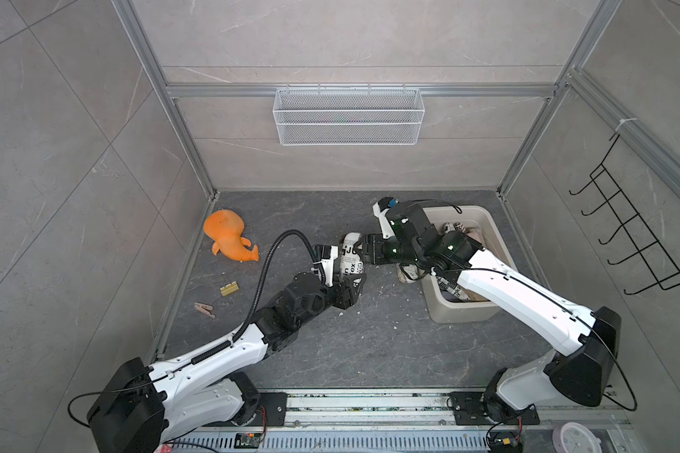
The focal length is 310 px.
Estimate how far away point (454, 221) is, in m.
0.972
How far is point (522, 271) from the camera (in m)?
1.008
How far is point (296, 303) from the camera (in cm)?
57.4
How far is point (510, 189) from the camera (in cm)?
124.8
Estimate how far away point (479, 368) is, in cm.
82.2
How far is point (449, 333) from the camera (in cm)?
87.6
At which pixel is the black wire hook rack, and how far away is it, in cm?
(616, 196), 73.6 cm
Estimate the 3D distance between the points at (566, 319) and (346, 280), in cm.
39.6
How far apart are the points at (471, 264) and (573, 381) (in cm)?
20.7
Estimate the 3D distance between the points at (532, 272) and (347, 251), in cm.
68.1
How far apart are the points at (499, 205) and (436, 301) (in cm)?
64.3
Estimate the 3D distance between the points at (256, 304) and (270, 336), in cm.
6.5
